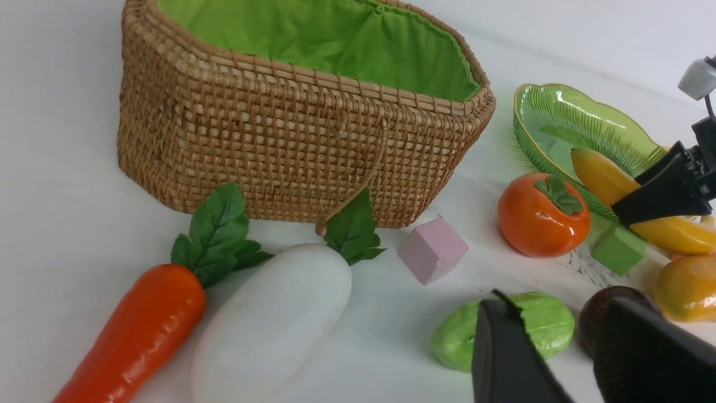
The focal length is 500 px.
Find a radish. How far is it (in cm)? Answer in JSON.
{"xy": [272, 323], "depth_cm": 27.3}
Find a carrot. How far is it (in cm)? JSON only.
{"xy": [158, 314], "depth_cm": 26.3}
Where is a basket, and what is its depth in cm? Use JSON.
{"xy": [287, 129], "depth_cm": 32.4}
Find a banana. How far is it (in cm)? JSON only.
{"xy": [684, 237], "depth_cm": 47.4}
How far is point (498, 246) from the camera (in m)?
0.464
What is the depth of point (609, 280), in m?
0.480
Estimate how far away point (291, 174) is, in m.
0.353
